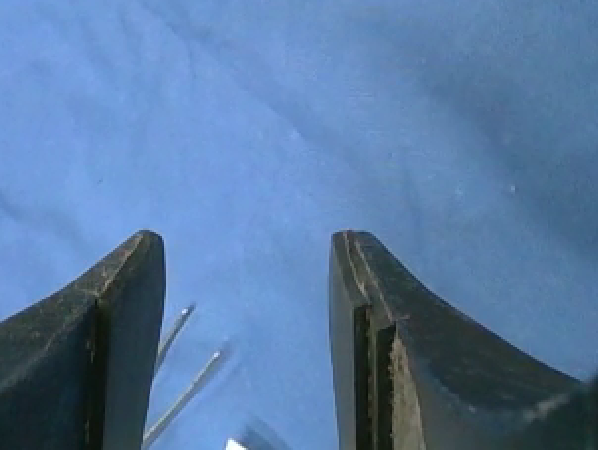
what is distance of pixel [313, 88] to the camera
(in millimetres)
Pixel [313, 88] sits about 240 mm away.

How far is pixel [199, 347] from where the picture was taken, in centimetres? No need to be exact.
It's roughly 29 cm from the lens.

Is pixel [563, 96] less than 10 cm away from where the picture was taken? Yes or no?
no

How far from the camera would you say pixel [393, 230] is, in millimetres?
About 234 mm.

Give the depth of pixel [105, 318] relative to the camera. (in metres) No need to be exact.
Somewhere near 0.10 m.

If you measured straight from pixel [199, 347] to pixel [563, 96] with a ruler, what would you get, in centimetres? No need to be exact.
It comes to 16 cm.

